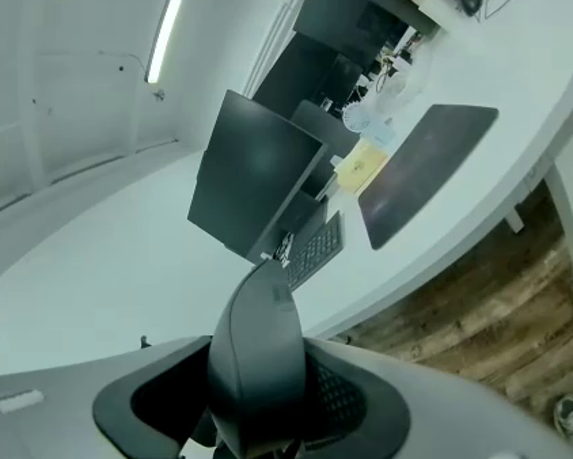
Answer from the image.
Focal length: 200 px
Operator: Which is at a greater distance from the camera, the spot at 371,334 or the spot at 144,247? Answer in a sentence.
Robot: Of the spot at 371,334 and the spot at 144,247, the more distant from the viewpoint is the spot at 144,247.
Operator: Which is further off, the spot at 321,59 or the spot at 382,306? Answer in a sentence.
Robot: For the spot at 321,59 versus the spot at 382,306, the deeper object is the spot at 321,59.
Operator: What is the distance between the camera and the spot at 159,327? Answer in a sentence.
Robot: The distance from the camera to the spot at 159,327 is 1.30 meters.
